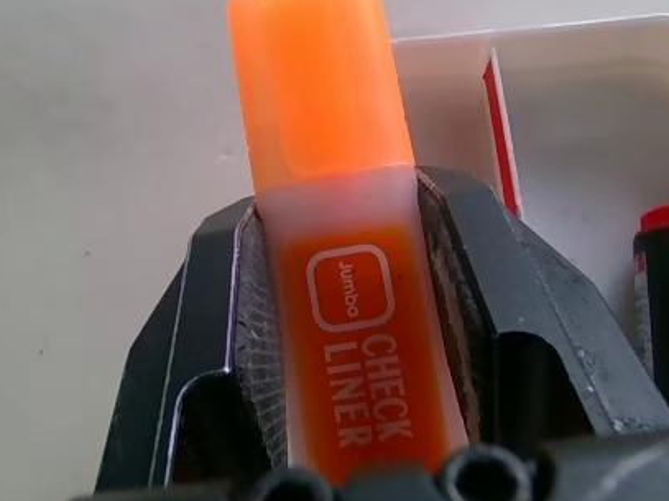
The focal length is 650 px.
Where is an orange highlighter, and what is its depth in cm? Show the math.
Location: (319, 66)
Endpoints: (266, 235), (418, 214)
Size in pixels = √((418 - 266)² + (235 - 214)²) = 153 px
Real size ≈ 2.2 cm
Distance = focal length × real size / size in pixels = 650 × 2.2 / 153 = 9.3 cm
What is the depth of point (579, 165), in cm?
14.0
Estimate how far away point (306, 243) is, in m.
0.091
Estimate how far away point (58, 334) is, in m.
0.141
